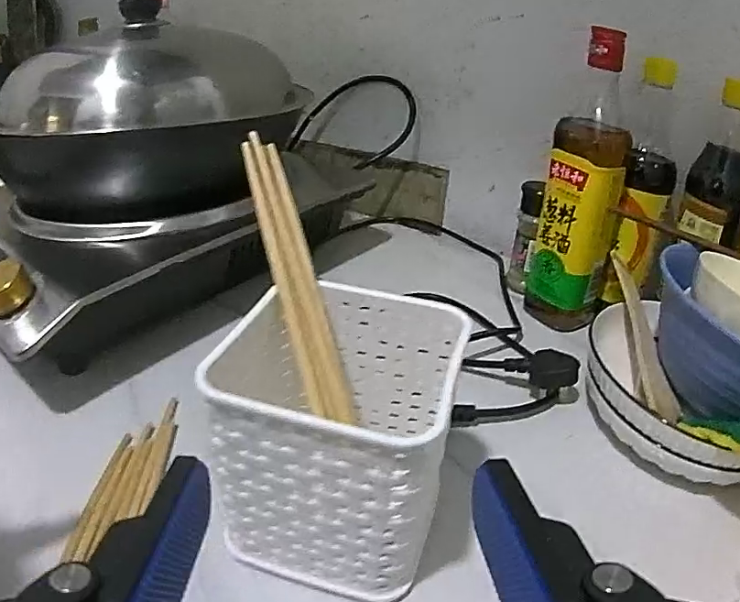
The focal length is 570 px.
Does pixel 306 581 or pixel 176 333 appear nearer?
pixel 306 581

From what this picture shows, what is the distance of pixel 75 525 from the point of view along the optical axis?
10.56 inches

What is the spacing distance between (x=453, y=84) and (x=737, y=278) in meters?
0.364

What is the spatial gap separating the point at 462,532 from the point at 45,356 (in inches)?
13.55

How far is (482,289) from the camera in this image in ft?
1.788

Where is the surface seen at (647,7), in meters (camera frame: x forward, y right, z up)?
(0.436, 0.267, 0.279)

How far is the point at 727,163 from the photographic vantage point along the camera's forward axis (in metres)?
0.396

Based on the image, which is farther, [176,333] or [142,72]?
[176,333]

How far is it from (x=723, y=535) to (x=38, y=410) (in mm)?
473

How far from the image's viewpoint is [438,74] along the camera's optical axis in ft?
1.934

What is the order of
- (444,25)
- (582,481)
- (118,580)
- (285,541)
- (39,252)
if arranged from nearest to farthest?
(118,580) < (285,541) < (582,481) < (39,252) < (444,25)

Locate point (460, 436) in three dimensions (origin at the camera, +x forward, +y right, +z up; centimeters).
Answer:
(36.1, 6.0, -8.9)

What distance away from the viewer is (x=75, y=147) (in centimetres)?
35.3

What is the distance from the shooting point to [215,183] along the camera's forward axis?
0.436 m

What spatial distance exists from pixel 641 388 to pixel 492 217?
318 mm

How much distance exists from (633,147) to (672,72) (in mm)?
79

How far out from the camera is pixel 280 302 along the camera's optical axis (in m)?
0.273

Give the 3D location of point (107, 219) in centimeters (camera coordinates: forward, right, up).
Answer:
(41.3, -21.0, 6.7)

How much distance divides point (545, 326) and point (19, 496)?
43.7 cm

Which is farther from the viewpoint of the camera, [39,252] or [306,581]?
[39,252]

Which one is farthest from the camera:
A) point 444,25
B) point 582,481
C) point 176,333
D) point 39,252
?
point 444,25

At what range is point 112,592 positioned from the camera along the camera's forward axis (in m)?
0.071

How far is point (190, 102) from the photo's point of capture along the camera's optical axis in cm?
39.9
